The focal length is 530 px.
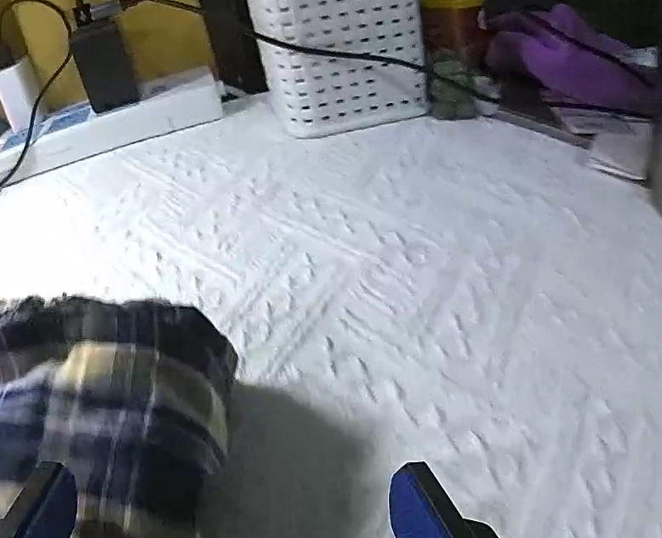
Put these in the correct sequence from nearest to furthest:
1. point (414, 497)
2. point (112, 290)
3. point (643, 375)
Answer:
point (414, 497)
point (643, 375)
point (112, 290)

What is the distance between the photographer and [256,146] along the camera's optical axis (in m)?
0.322

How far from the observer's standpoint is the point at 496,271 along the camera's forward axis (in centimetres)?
21.4

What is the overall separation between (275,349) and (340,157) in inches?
5.59

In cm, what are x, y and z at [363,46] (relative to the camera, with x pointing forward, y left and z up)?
(29.2, -2.3, 13.1)

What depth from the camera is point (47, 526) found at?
80 mm

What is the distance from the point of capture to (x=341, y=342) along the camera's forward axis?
19.4 cm

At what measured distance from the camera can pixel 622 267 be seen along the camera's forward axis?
0.209 meters

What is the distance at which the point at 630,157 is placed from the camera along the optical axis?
10.27 inches

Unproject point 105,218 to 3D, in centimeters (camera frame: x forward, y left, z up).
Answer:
(28.3, 12.8, 3.2)

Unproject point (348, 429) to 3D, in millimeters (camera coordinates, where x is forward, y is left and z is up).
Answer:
(165, -6, -51)

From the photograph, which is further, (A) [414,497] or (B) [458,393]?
(B) [458,393]

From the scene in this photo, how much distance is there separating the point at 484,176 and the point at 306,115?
11.2 cm

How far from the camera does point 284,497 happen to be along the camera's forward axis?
147mm

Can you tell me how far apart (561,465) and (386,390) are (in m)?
0.065

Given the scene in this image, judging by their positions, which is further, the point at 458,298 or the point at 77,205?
the point at 77,205

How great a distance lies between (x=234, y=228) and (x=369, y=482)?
0.149 metres

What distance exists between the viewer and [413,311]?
0.661ft

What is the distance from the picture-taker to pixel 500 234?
0.232 metres

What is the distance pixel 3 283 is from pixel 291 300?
0.165 meters

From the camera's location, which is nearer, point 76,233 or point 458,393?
point 458,393

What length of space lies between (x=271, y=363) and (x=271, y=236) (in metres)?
0.078

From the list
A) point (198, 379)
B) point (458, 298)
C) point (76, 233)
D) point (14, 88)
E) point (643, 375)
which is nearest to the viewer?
point (198, 379)
